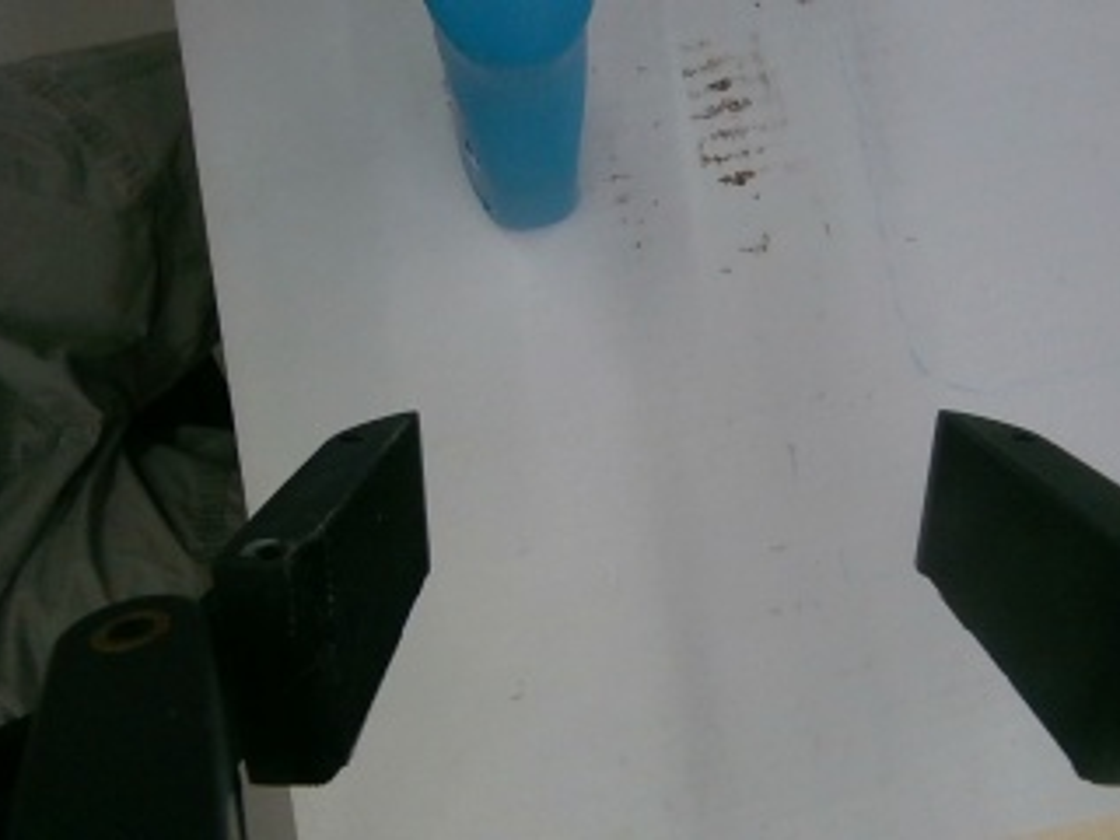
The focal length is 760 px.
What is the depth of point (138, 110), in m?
0.459
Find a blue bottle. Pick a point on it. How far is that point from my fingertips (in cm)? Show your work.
Where the fingertips would meet: at (664, 463), depth ≈ 11.2 cm
Blue bottle: at (509, 43), depth ≈ 20.1 cm
Forward = object depth - fingertip depth = 20.1 - 11.2 = 8.9 cm
Right of the fingertips ≈ -3.4 cm
Down from the fingertips ≈ -10.6 cm
Straight-line distance = sqrt(forward^2 + right^2 + down^2) = sqrt(8.9^2 + (-3.4)^2 + (-10.6)^2) = 14.3 cm
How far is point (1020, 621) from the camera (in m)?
0.084
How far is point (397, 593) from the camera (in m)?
0.091
